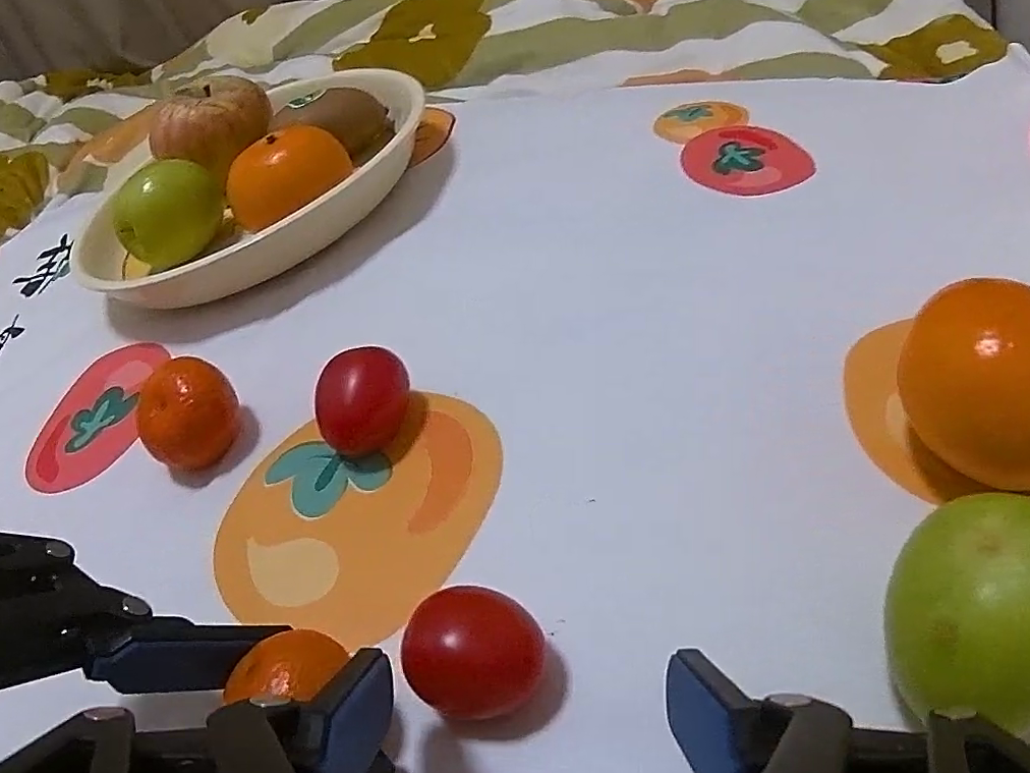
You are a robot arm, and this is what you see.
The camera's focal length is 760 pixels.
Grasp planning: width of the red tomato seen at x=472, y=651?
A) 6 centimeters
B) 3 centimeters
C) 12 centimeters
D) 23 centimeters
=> B) 3 centimeters
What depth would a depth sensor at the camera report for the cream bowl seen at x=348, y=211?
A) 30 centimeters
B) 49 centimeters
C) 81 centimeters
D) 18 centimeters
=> A) 30 centimeters
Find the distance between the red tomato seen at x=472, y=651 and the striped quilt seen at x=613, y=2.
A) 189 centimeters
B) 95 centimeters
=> B) 95 centimeters
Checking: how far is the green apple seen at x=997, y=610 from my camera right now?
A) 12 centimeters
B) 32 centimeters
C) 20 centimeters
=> A) 12 centimeters
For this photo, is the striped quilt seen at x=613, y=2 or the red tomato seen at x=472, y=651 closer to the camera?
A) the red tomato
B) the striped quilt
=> A) the red tomato
